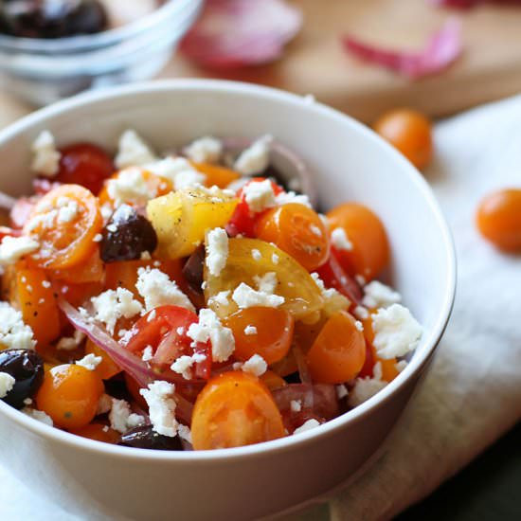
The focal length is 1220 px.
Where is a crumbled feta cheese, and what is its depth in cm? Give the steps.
Pixel: (160, 290)
Edges: (137, 276), (194, 310)
Apparent size = sqrt((194 - 137)^2 + (310 - 276)^2) = 66 px
Real size: about 1.8 cm
Distance from the camera = focal length * real size / apparent size = 1220 * 1.8 / 66 = 33.3 cm
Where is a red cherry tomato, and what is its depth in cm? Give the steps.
Pixel: (84, 166)
Edges: (60, 162), (113, 170)
Apparent size = sqrt((113 - 60)^2 + (170 - 162)^2) = 54 px
Real size: about 1.8 cm
Distance from the camera = focal length * real size / apparent size = 1220 * 1.8 / 54 = 40.7 cm
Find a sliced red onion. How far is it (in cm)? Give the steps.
Pixel: (410, 60)
Edges: (349, 51), (461, 48)
Apparent size = sqrt((461 - 349)^2 + (51 - 48)^2) = 112 px
Real size: about 4.9 cm
Distance from the camera = focal length * real size / apparent size = 1220 * 4.9 / 112 = 53.4 cm
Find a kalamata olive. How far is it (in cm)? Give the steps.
Pixel: (150, 440)
Edges: (121, 436), (180, 444)
Apparent size = sqrt((180 - 121)^2 + (444 - 436)^2) = 60 px
Real size: about 1.6 cm
Distance from the camera = focal length * real size / apparent size = 1220 * 1.6 / 60 = 32.5 cm
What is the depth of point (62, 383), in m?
0.33
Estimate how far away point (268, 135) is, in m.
0.41
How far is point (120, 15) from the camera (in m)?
0.53
